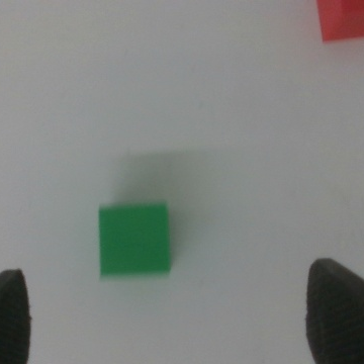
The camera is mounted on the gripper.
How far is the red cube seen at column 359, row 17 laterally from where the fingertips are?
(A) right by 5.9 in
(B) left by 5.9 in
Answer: (A)
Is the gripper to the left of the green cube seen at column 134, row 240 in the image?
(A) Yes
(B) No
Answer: (B)
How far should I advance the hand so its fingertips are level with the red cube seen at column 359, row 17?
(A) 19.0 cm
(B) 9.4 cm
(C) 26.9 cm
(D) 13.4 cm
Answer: (C)
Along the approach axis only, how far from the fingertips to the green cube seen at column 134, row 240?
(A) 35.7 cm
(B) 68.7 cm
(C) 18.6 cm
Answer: (C)
